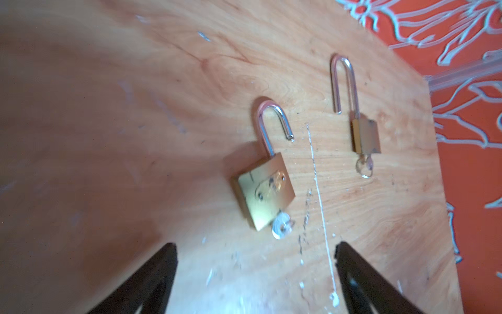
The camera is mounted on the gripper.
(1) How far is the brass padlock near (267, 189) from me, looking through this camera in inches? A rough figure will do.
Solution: 5 in
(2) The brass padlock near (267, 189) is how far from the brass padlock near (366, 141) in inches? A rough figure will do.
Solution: 7 in
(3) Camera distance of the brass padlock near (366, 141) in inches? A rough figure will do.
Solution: 9 in
